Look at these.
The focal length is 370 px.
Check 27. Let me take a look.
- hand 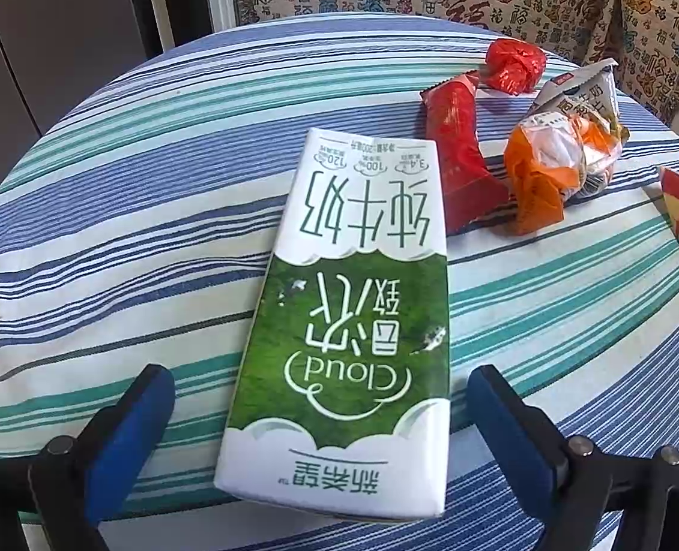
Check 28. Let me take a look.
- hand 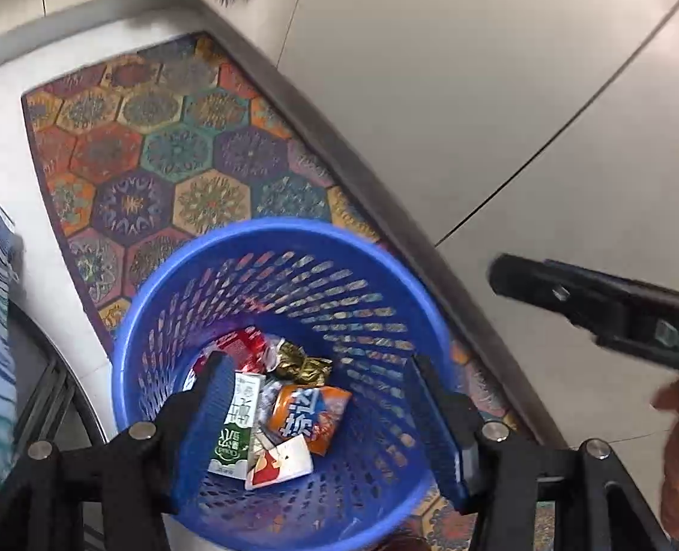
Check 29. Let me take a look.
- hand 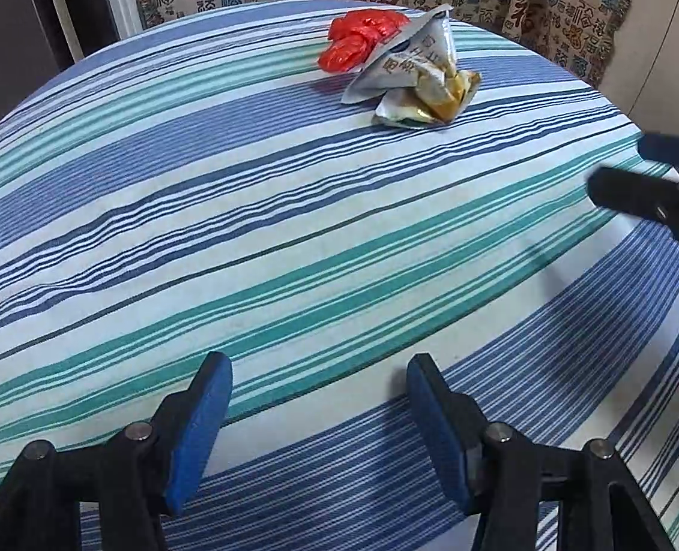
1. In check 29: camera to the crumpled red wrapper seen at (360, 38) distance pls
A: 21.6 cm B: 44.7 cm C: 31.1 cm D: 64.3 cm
A
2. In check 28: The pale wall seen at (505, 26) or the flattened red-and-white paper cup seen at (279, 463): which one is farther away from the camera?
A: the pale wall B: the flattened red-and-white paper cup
B
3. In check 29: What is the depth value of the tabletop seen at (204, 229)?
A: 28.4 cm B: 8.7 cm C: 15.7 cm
C
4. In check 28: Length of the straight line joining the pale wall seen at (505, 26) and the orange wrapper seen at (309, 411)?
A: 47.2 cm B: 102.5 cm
A
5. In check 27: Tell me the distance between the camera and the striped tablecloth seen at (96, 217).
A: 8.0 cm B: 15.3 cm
B
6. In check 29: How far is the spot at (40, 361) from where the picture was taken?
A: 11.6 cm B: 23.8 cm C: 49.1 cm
A
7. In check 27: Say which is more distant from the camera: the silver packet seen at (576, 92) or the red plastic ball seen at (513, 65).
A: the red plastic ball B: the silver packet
A
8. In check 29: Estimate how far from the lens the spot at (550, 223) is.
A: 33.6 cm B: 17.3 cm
B
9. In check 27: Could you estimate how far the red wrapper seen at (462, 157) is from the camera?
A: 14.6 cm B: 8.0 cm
A
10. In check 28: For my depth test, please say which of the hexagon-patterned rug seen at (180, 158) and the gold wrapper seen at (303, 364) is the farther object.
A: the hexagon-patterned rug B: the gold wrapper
A
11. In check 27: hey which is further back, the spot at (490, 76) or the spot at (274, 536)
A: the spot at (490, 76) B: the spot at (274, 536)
A
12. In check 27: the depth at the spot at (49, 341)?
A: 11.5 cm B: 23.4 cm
A
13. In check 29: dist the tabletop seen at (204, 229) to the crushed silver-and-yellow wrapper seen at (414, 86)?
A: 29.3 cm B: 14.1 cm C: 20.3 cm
B
